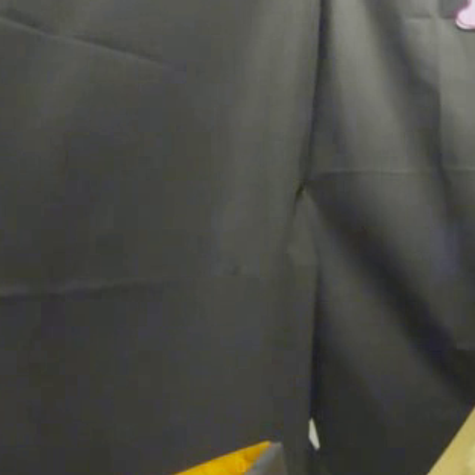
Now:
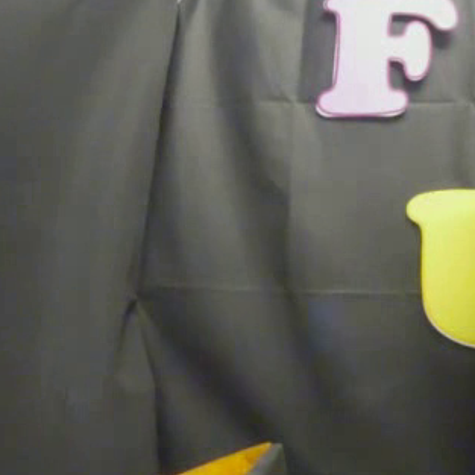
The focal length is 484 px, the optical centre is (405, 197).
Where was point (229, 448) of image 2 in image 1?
[380, 321]
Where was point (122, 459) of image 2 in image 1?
[282, 331]
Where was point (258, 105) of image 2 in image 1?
[405, 21]
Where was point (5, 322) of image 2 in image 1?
[191, 191]
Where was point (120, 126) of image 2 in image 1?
[285, 41]
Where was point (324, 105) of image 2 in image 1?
[462, 19]
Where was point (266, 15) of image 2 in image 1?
out of view
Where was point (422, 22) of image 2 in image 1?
out of view
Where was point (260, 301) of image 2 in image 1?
[416, 182]
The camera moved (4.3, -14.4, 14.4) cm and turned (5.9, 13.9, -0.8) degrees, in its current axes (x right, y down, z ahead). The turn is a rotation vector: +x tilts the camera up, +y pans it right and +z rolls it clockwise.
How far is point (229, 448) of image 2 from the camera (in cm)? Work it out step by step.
Match in image 1: (380, 321)
Lens distortion: too large to triangulate
Estimated depth: about 74.0 cm
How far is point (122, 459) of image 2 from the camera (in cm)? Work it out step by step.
Match in image 1: (282, 331)
Lens distortion: too large to triangulate
Estimated depth: about 62.4 cm
